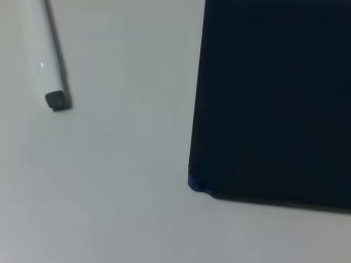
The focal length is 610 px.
Left of the end effector or right of it, where's the teal-blue notebook seen at <327, 97>?
Options: left | right
Answer:
right
How far ahead of the fingertips is the white pen seen at <41, 27>, measured along the gripper's pointing direction?
Options: 0.610m | 0.314m
Answer:
0.314m
Approach-axis distance from fingertips to the teal-blue notebook seen at <327, 97>, please.
Options: 0.267m | 0.187m | 0.130m
Answer:
0.267m
Sideways distance, fingertips to the white pen seen at <41, 27>?
Options: left: 0.078m | right: 0.078m
Answer:
left: 0.078m
